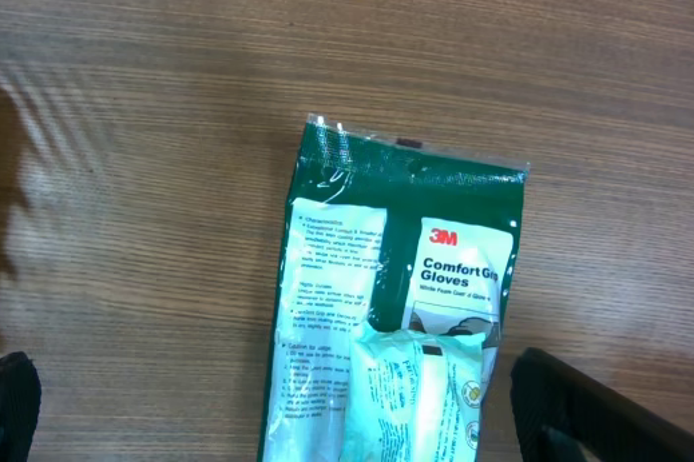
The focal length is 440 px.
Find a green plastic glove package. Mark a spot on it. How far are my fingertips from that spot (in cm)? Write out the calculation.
Where the fingertips would meet: at (282, 375), depth ≈ 9.5 cm
Green plastic glove package: at (405, 212), depth ≈ 23.5 cm
Ahead = object depth - fingertip depth = 23.5 - 9.5 = 14.0 cm
Right of the fingertips ≈ 6.5 cm
Down from the fingertips ≈ -3.9 cm
Straight-line distance = sqrt(ahead^2 + right^2 + down^2) = sqrt(14.0^2 + 6.5^2 + (-3.9)^2) = 15.9 cm
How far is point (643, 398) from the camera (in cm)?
26.7
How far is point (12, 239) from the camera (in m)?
0.23
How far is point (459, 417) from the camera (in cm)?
20.5
